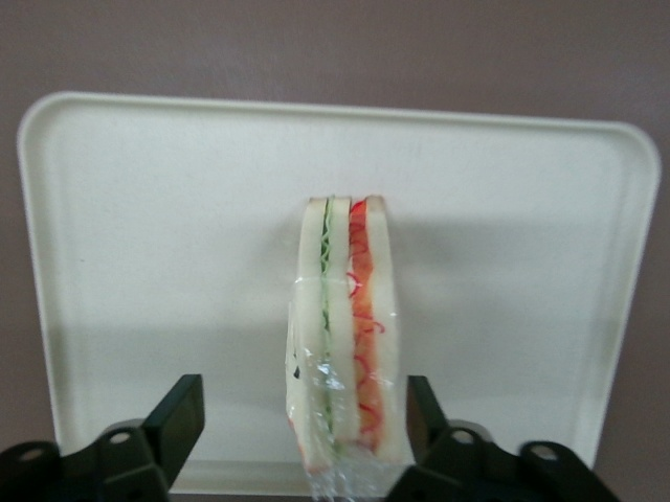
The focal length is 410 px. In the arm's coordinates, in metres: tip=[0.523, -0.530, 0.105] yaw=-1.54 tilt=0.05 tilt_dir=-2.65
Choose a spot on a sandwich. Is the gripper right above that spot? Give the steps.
Sandwich: pixel (347, 346)
Going straight down, the gripper lands at: (310, 354)
Gap right in the picture ≈ 0.017 m
Gap up in the picture ≈ 0.002 m
Picture right, in the arm's axes = (cos(yaw), sin(yaw)) = (cos(-1.54), sin(-1.54)) = (0.031, -1.000)
Picture up, in the arm's axes = (-sin(yaw), cos(yaw)) = (1.000, 0.031)
Move = gap right × picture right + gap up × picture up = 0.017 × (0.031, -1.000) + 0.002 × (1.000, 0.031) = (0.003, -0.017) m
Goal = tip + move = (0.523, -0.530) + (0.003, -0.017) = (0.526, -0.547) m
Length of the move = √(0.003² + (-0.017)²) = 0.017 m
Lined up (within 0.02 m)? 0.017 < 0.02, so yes
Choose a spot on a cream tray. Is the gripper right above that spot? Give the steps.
Cream tray: pixel (136, 209)
Going straight down, the gripper lands at: (310, 354)
Gap right in the picture ≈ -0.107 m
Gap up in the picture ≈ 0.062 m
Picture right, in the arm's axes = (cos(yaw), sin(yaw)) = (cos(-1.54), sin(-1.54)) = (0.031, -1.000)
Picture up, in the arm's axes = (-sin(yaw), cos(yaw)) = (1.000, 0.031)
Move = gap right × picture right + gap up × picture up = -0.107 × (0.031, -1.000) + 0.062 × (1.000, 0.031) = (0.059, 0.109) m
Goal = tip + move = (0.523, -0.530) + (0.059, 0.109) = (0.582, -0.421) m
Length of the move = √(0.059² + 0.109²) = 0.124 m
Lined up (within 0.02 m)? 0.124 ≥ 0.02, so no
